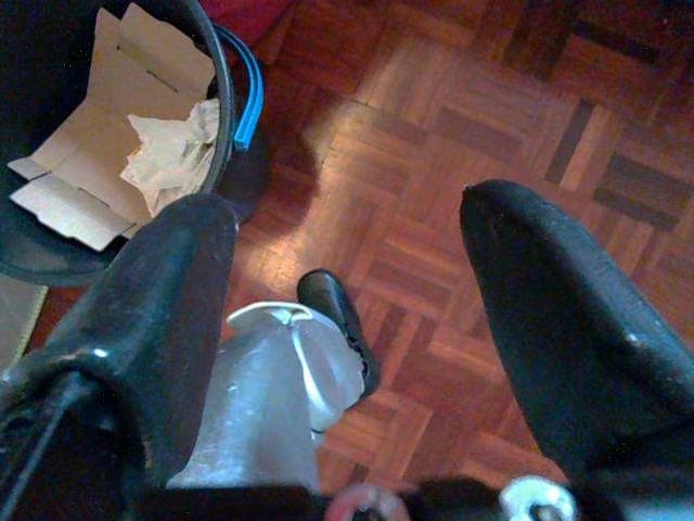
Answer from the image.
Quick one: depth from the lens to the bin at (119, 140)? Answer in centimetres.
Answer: approx. 50.5 centimetres
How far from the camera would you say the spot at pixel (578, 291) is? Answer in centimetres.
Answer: approx. 6.1 centimetres
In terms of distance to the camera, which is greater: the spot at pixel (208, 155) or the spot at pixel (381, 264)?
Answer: the spot at pixel (381, 264)
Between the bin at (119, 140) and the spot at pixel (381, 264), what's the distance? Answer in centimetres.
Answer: approx. 36.7 centimetres
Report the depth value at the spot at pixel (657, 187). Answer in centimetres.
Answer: approx. 60.5 centimetres
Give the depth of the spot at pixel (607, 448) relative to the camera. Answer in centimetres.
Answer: approx. 6.0 centimetres
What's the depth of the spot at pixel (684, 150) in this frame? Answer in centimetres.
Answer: approx. 59.8 centimetres
